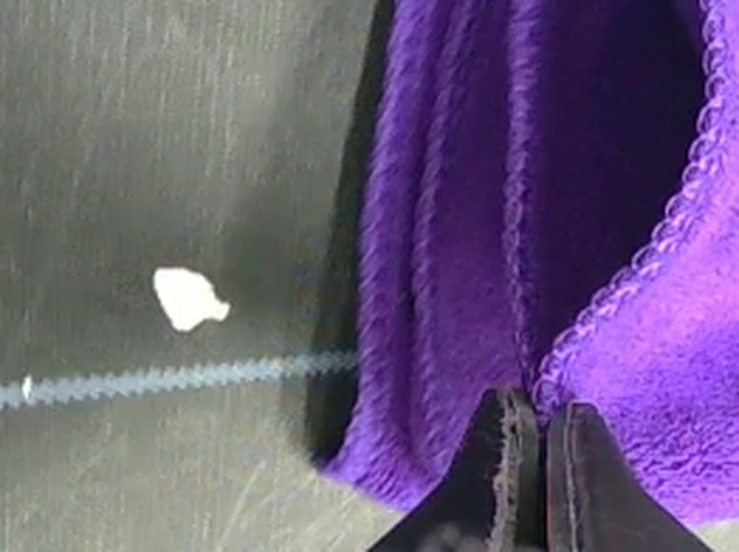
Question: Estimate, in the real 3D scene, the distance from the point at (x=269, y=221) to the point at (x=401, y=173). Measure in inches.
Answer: Roughly 0.8 inches

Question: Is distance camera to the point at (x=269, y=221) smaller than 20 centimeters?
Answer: Yes

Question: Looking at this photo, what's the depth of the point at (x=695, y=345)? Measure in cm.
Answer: Roughly 17.7 centimeters

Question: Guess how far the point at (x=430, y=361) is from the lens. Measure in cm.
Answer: Roughly 17.6 centimeters

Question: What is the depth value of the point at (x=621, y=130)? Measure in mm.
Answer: Roughly 172 millimeters

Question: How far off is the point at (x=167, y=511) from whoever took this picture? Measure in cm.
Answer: Roughly 17.2 centimeters

